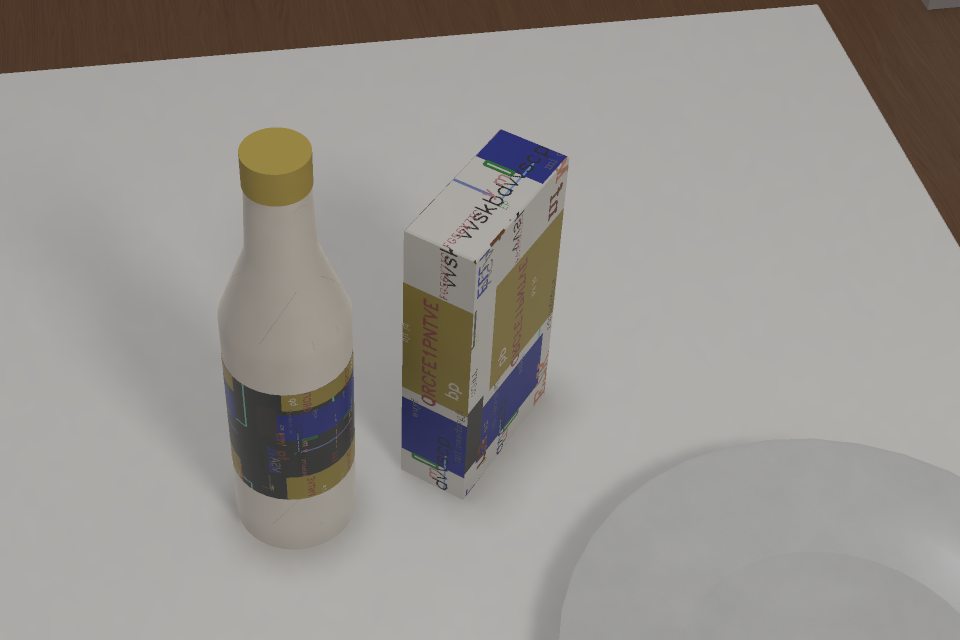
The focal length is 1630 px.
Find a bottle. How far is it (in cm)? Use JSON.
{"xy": [287, 356], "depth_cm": 70.8}
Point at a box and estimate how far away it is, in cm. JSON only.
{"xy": [479, 309], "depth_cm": 73.9}
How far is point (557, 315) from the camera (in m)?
0.928
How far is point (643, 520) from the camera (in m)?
0.804
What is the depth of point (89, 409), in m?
0.865
